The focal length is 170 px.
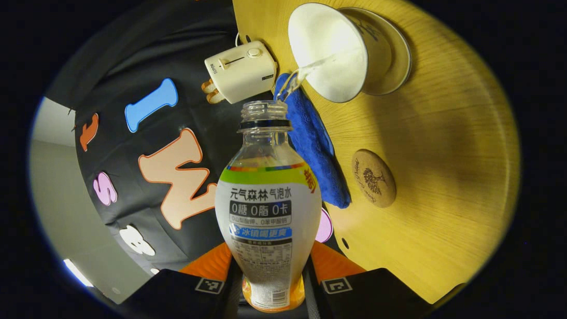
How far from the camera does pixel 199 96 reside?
52.8cm

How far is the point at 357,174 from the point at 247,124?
0.218 m

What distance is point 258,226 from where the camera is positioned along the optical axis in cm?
6.7

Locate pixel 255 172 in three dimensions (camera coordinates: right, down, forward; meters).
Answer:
(-0.013, 0.007, 0.074)

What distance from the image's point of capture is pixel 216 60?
0.900 feet

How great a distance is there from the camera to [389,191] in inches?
6.85

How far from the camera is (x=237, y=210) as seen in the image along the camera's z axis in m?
0.068

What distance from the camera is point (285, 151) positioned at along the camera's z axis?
0.282ft

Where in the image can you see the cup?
(328, 51)

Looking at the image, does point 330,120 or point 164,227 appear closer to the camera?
point 330,120

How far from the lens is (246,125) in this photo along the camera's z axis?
0.084m

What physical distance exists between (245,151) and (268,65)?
0.309m

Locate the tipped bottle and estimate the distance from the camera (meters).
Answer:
(267, 207), 0.068 meters

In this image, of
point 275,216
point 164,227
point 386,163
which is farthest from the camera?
point 164,227

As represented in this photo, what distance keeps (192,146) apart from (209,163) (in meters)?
0.096

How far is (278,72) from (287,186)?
1.229 feet

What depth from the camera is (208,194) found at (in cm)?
51.7

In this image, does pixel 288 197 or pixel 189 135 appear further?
pixel 189 135

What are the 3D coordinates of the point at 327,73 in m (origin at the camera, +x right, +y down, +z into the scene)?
(0.033, -0.072, 0.105)
